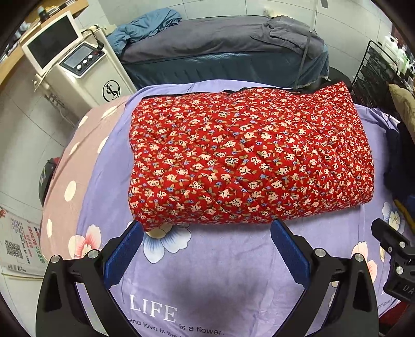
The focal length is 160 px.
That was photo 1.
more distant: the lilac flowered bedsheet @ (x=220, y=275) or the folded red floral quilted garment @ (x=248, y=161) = lilac flowered bedsheet
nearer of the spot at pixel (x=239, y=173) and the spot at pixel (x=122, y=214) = spot at pixel (x=239, y=173)
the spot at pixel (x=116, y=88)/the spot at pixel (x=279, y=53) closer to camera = spot at pixel (x=279, y=53)
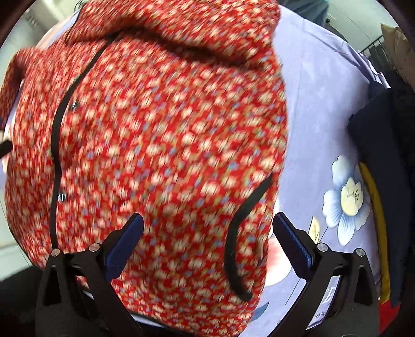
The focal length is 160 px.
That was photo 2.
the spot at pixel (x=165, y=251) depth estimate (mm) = 156
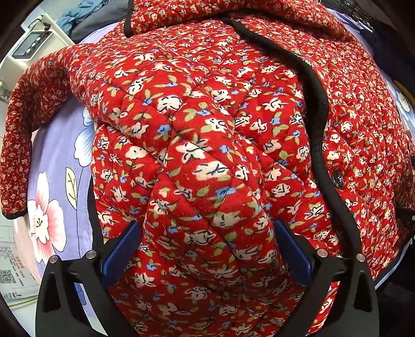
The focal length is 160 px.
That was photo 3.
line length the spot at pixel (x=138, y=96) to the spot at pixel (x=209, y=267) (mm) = 109
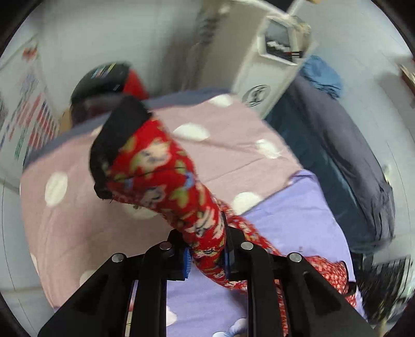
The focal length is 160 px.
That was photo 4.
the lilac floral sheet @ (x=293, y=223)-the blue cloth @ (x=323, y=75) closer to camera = lilac floral sheet
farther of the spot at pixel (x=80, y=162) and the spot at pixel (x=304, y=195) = spot at pixel (x=304, y=195)
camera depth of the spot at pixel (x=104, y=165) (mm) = 51
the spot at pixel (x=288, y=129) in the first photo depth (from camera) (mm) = 197
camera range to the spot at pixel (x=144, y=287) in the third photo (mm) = 80
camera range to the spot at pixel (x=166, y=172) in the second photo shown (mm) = 166
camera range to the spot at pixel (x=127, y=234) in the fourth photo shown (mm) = 198
